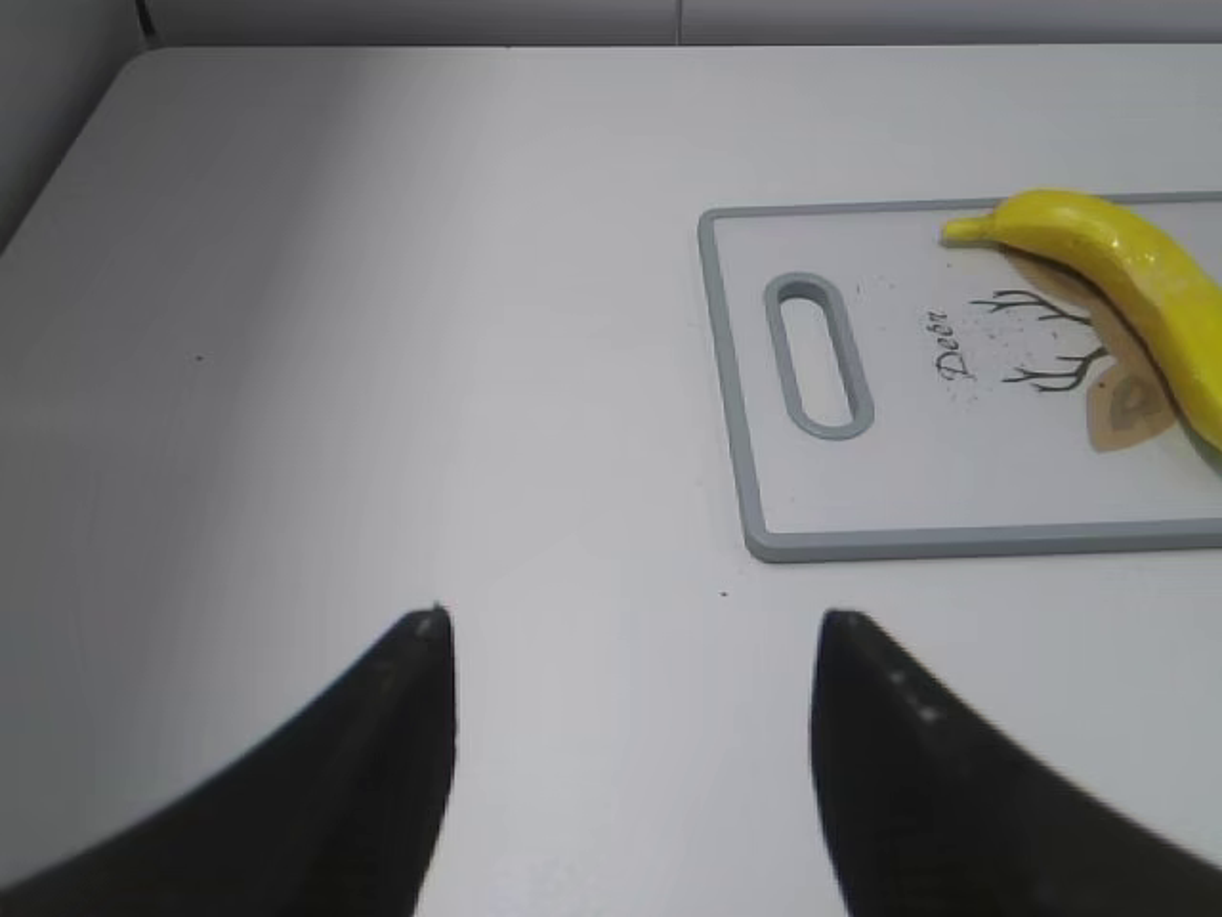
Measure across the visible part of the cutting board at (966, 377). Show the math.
Actual size ≈ 20.6 cm
Endpoints: (722, 387), (1155, 371)
Apparent size = √((1155 − 722)² + (387 − 371)²) = 433 px
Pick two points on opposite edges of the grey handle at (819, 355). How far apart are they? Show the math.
Actual size ≈ 4.1 cm
Endpoints: (778, 366), (856, 347)
Apparent size = √((856 − 778)² + (366 − 347)²) = 80 px
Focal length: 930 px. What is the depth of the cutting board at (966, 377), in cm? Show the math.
Depth = focal length × actual size ÷ apparent size = 930 × 20.6 ÷ 433 = 44.2 cm
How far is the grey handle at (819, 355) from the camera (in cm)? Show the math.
Depth = focal length × actual size ÷ apparent size = 930 × 4.1 ÷ 80 = 47.7 cm
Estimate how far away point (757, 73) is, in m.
0.635
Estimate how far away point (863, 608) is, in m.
0.379
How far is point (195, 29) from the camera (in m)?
0.688
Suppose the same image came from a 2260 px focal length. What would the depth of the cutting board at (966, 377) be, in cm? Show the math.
Depth = focal length × actual size ÷ apparent size = 2260 × 20.6 ÷ 433 = 107.5 cm
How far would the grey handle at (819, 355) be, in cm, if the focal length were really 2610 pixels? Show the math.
Depth = focal length × actual size ÷ apparent size = 2610 × 4.1 ÷ 80 = 133.8 cm
